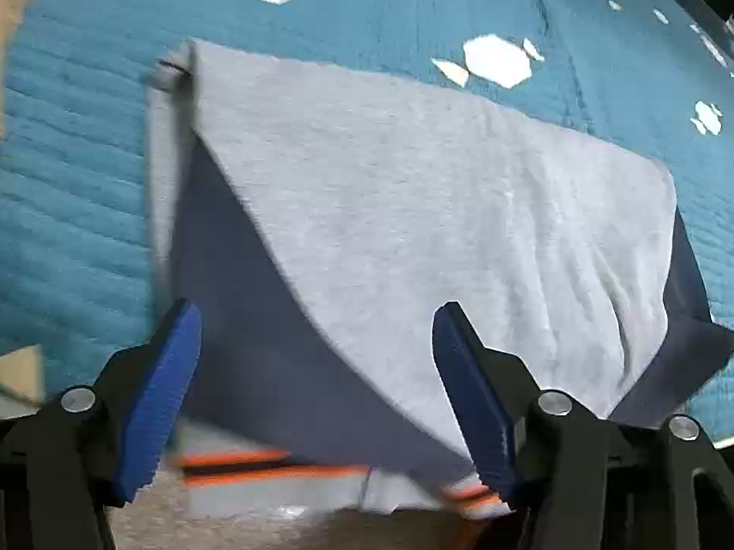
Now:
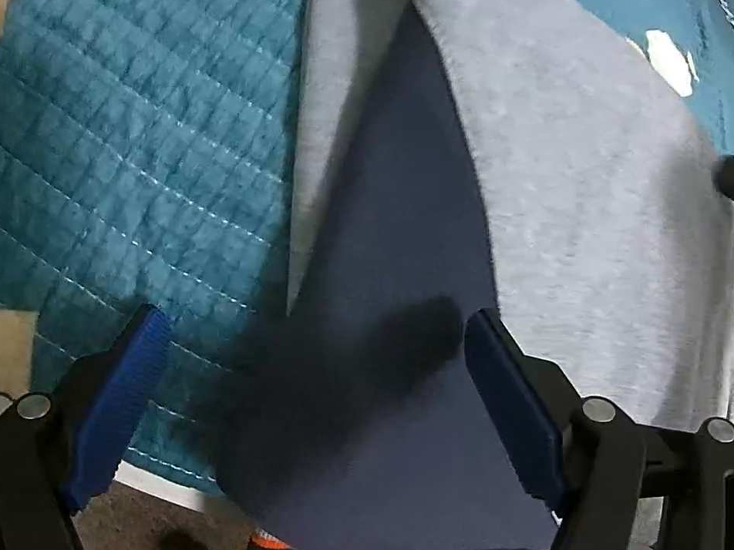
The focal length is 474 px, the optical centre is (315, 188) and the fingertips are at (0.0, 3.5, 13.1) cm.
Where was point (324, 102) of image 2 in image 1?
[161, 202]
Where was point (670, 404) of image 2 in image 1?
[518, 331]
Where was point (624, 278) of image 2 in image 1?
[412, 244]
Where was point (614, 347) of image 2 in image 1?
[420, 296]
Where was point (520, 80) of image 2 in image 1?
[274, 148]
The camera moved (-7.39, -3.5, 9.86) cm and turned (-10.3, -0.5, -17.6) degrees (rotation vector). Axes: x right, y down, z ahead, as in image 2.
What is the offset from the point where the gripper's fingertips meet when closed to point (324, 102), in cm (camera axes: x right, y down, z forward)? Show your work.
Match in image 1: (161, 202)
Lens distortion: small
Without the rotation = (161, 202) rotated by (10.3, 0.5, 17.6) degrees = (179, 70)
Parallax in x = 179 - 324 = -145 px
Pixels from centre = 179 - 315 = -136 px
Depth = (focal length × move right - pixels from centre × move ahead) / parallax = (474 × (-7.39) - (-136) × 9.86) / (-145) = (-3502.86 - (-1340.96)) / (-145) = -2161.9 / (-145) = 14.9 cm
Right of the camera = (x - centre x) × depth / focal length = (324 - 315) × 14.9 / 474 = 0.3 cm
Down from the camera = (y - centre y) × depth / focal length = (102 - 188) × 14.9 / 474 = -2.7 cm
Offset = (right, down, depth) - fingertips = (0.3, -2.7, 14.9) - (0.0, 3.5, 13.1) = (0.3, -6.2, 1.8) cm
Between the fingers? no
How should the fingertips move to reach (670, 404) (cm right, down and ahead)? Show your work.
Match in image 1: (518, 331)
Lens distortion: too large to triangulate
Estimated depth ≈ 16.9 cm
Right of the camera ≈ 17.9 cm
Down from the camera ≈ 10.9 cm
Offset = (right, down, depth) - fingertips = (17.9, 10.9, 16.9) - (0.0, 3.5, 13.1) = (17.9, 7.4, 3.8) cm
Between the fingers? no
